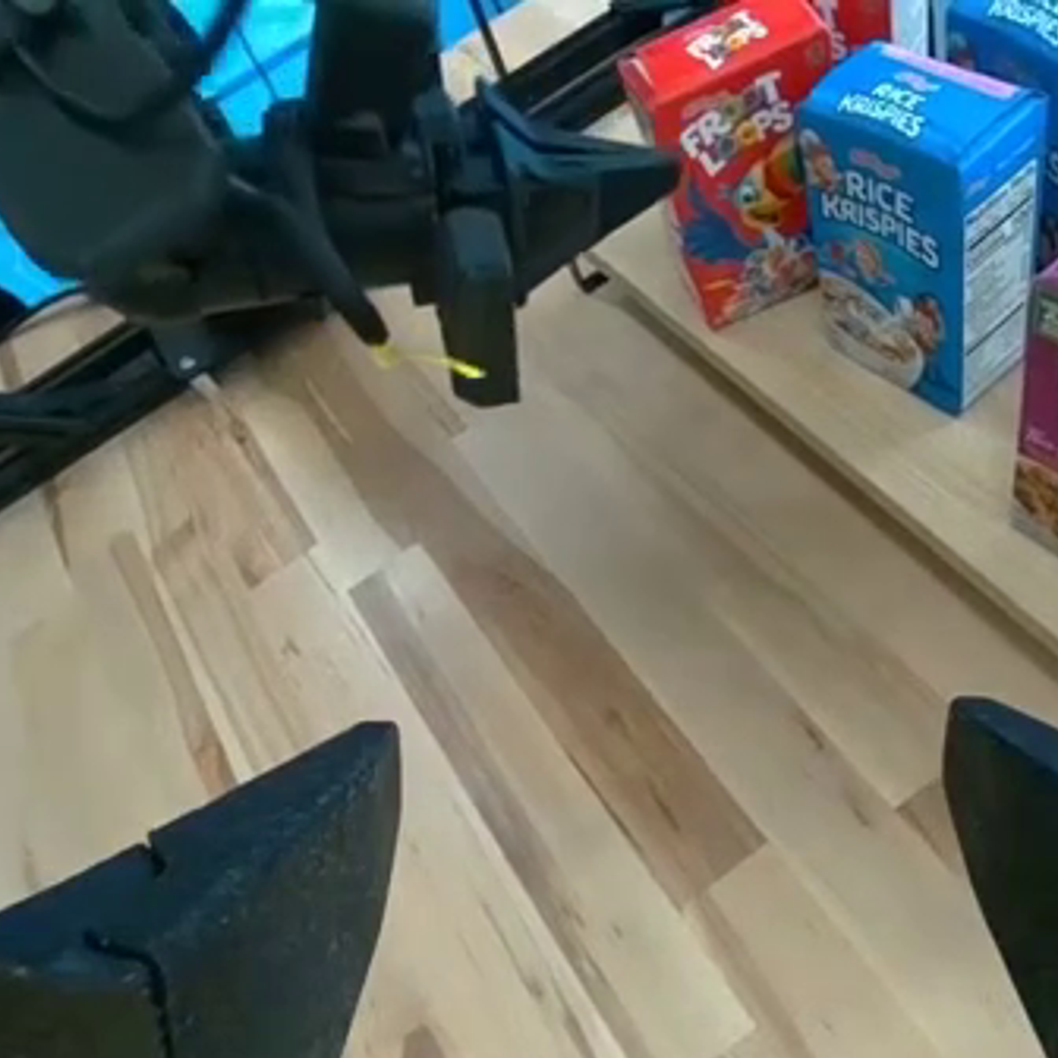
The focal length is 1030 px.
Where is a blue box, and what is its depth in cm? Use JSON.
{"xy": [921, 136], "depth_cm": 30.4}
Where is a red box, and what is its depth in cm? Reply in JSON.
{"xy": [719, 80], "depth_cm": 34.8}
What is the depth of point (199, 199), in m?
0.261
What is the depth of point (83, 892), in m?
0.067
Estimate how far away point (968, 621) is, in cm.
41.6
